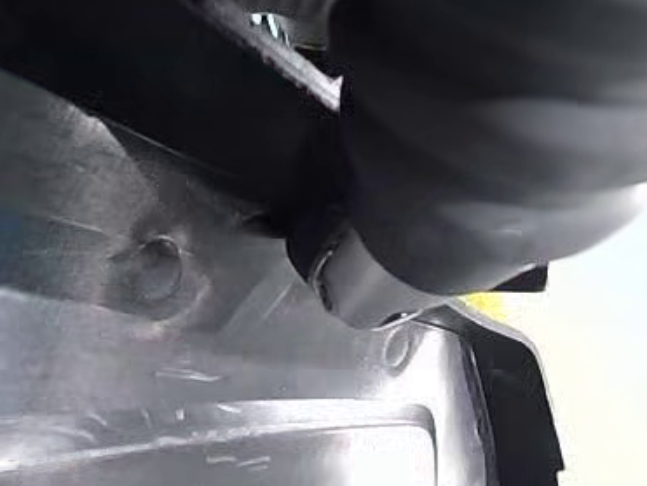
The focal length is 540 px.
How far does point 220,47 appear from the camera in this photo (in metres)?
0.093

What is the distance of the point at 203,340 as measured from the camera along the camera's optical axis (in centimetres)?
11.4

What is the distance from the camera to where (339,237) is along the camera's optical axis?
11.2 cm

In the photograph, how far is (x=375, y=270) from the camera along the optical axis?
0.104 m

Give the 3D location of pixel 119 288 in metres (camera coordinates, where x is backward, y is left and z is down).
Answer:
(-0.098, 0.038, 0.008)

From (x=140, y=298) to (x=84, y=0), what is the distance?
0.168ft

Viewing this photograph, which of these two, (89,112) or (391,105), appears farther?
(89,112)

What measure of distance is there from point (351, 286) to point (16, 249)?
0.061 meters

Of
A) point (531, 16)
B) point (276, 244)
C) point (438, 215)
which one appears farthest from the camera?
point (276, 244)

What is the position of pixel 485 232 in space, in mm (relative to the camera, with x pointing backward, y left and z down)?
(-75, -21, -1)

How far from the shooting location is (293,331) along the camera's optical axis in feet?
0.453

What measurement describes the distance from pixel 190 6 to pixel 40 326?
5.7 centimetres

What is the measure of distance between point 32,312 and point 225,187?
4.8cm

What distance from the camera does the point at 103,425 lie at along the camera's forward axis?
0.095 meters

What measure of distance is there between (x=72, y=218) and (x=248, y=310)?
1.85 inches

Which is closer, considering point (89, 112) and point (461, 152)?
point (461, 152)

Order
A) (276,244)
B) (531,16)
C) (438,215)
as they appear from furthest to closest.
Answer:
(276,244), (438,215), (531,16)

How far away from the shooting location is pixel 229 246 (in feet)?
0.390

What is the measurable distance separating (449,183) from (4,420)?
0.077 m

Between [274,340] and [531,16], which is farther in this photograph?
[274,340]

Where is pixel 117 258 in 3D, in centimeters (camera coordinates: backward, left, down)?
(-9.8, 3.8, 0.3)

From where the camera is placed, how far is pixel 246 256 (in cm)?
12.3

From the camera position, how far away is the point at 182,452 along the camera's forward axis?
4.30 inches
